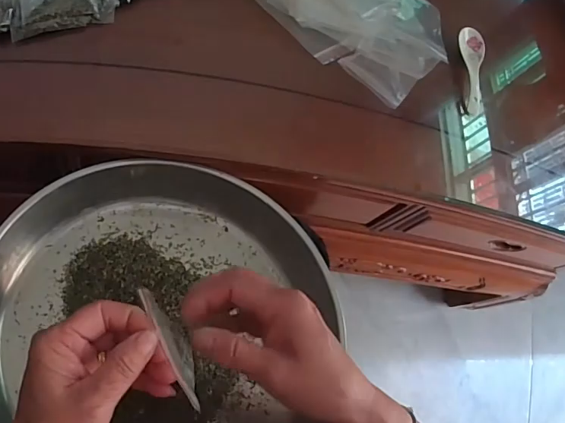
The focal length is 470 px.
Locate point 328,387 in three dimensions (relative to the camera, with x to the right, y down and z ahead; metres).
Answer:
(0.028, 0.100, 0.255)

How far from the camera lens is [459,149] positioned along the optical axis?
357.6 centimetres

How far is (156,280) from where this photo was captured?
413 millimetres

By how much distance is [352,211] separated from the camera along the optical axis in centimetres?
70.3

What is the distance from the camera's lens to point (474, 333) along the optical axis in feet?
3.554

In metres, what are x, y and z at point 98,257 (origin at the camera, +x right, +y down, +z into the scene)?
(-0.171, 0.040, 0.411)

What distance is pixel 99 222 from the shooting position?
43.1 cm

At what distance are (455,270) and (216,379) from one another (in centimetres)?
53.0

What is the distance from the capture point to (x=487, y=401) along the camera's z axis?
105.4 centimetres

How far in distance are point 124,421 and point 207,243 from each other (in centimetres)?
18.8

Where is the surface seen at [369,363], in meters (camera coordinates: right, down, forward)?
(0.199, 0.327, 0.982)

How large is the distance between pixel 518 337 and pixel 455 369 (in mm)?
265

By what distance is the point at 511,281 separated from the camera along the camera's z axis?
81.4 centimetres

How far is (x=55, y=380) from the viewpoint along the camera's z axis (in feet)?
0.677

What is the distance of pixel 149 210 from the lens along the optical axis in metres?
0.454
